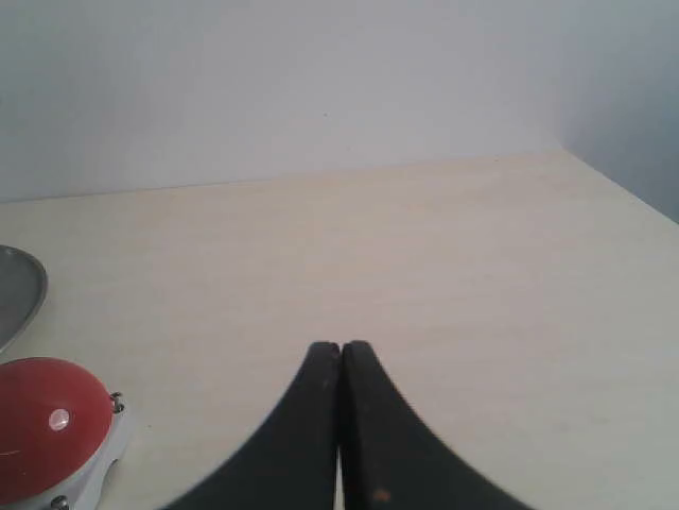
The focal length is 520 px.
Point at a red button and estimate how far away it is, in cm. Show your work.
Position in the image: (55, 406)
Opposite edges: (56, 359), (56, 483)
Size in the image = 483 - 359 = 124 px
Real size: about 7.0 cm
Distance = focal length * real size / size in the image = 520 * 7.0 / 124 = 29.4 cm
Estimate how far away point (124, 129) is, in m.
0.629
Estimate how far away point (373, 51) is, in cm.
62.0
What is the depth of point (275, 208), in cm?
62.3
